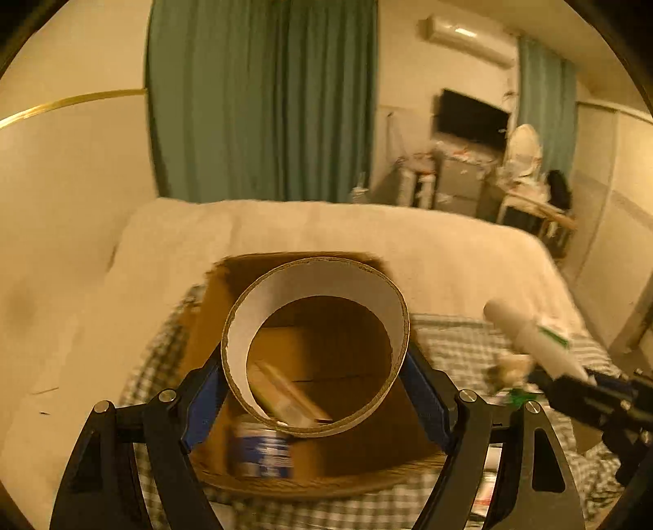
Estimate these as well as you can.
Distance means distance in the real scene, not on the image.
point-to-point distance pixel (x=238, y=132)–pixel (x=203, y=205): 103.1 cm.
pixel (x=209, y=420) / pixel (x=281, y=239) distance: 49.3 cm.
depth to pixel (x=209, y=420): 7.7 cm.
pixel (x=420, y=365) depth estimate: 8.7 cm.
pixel (x=365, y=486) to pixel (x=207, y=425) depth separation: 5.7 cm.
